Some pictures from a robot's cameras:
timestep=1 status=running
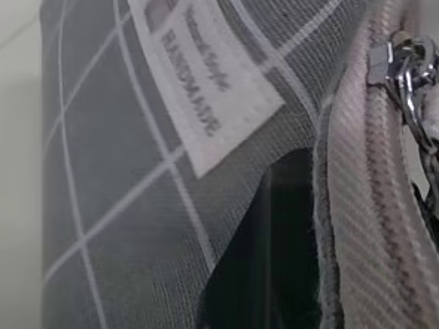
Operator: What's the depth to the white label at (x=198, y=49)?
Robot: It's roughly 126 millimeters from the lens.
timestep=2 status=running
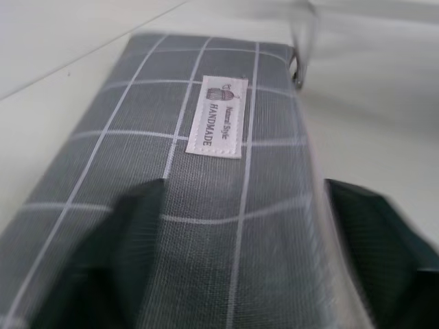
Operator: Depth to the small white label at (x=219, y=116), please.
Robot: Roughly 129 millimeters.
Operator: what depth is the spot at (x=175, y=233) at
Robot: The camera is 94 millimeters from the spot at (x=175, y=233).
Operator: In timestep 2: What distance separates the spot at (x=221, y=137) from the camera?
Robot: Depth: 121 millimeters.
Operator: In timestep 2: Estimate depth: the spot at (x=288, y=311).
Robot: I'd estimate 79 millimeters.
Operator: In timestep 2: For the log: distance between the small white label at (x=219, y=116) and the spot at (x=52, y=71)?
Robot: approx 177 millimeters
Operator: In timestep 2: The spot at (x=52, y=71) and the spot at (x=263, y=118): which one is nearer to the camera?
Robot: That's the spot at (x=263, y=118).
